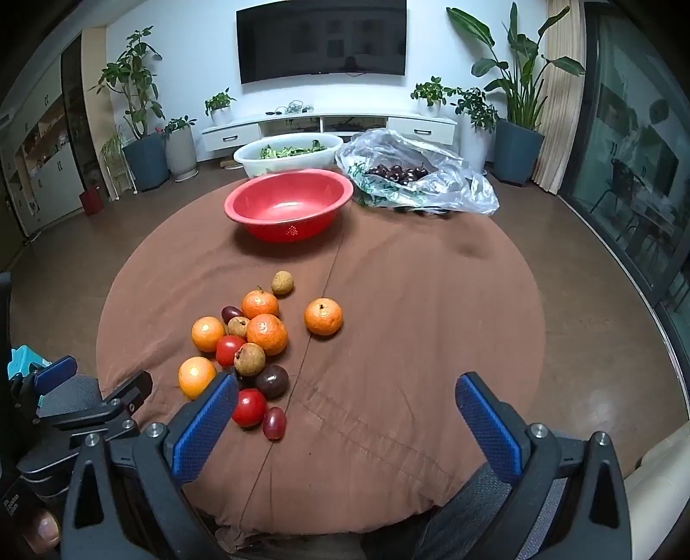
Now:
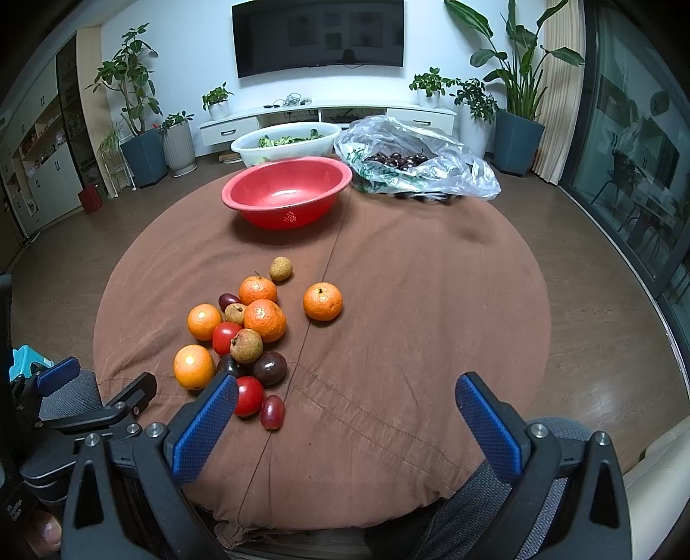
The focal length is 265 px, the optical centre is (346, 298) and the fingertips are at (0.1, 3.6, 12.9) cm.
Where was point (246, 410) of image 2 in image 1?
[248, 421]
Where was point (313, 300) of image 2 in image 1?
[314, 315]
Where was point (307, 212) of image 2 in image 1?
[308, 226]
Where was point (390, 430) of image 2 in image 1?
[387, 442]
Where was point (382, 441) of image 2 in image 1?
[379, 452]
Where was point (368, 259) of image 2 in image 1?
[368, 275]
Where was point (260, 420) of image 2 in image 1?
[263, 430]
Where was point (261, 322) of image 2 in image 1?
[264, 337]
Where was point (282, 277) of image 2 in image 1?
[284, 291]
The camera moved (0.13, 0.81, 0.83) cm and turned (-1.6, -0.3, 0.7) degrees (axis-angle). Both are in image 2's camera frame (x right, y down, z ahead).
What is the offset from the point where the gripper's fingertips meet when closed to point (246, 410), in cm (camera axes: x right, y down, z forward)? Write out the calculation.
In image 1: (248, 421)
Lens distortion: too large to triangulate
Depth: about 17.6 cm
Right of the camera: about -7.5 cm
Down from the camera: about 8.4 cm
Offset = (right, down, depth) - fingertips = (-7.5, 8.4, 17.6) - (0.1, 3.6, 12.9) = (-7.6, 4.8, 4.7) cm
Between the fingers? no
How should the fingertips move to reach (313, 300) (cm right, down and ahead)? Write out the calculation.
In image 1: (314, 315)
Lens distortion: small
With the camera's turn undone = (314, 315) rotated by (1.6, 0.3, -0.7) degrees = (316, 308)
Shift in y = 308 - 300 = 8 px, too small to triangulate
Depth: about 23.7 cm
Right of the camera = (x - centre x) * depth / focal length = (313 - 346) * 23.7 / 265 = -3.0 cm
Down from the camera = (y - centre y) * depth / focal length = (300 - 298) * 23.7 / 265 = 0.2 cm
Offset = (right, down, depth) - fingertips = (-3.0, 0.2, 23.7) - (0.1, 3.6, 12.9) = (-3.1, -3.4, 10.8) cm
Between the fingers? no
